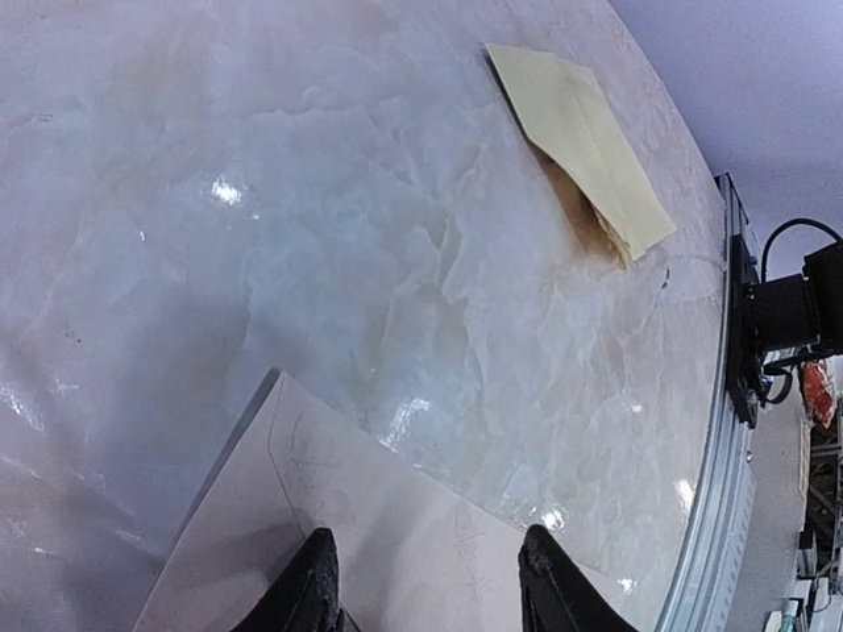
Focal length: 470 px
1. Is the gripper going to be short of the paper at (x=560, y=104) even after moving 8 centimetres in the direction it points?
Yes.
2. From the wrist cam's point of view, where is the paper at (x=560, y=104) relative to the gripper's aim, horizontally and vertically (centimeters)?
You'd go 6.6 centimetres to the right and 9.0 centimetres up.
